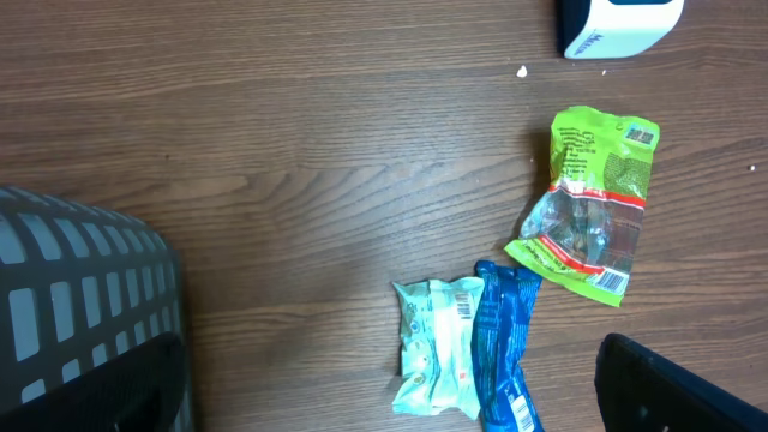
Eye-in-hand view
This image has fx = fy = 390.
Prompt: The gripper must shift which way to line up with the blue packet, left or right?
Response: right

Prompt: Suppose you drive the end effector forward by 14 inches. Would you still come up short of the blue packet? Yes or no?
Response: No.

